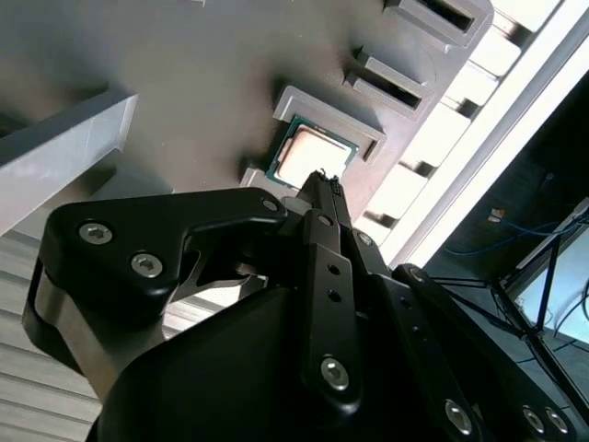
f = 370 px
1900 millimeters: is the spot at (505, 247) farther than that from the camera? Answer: no
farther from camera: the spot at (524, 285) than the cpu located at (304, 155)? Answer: yes
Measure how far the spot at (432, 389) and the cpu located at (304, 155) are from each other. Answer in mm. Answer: roughly 138 millimeters
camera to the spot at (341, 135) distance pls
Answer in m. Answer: roughly 0.188 meters
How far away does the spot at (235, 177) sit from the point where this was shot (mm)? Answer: roughly 211 millimeters
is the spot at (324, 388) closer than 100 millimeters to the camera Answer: yes
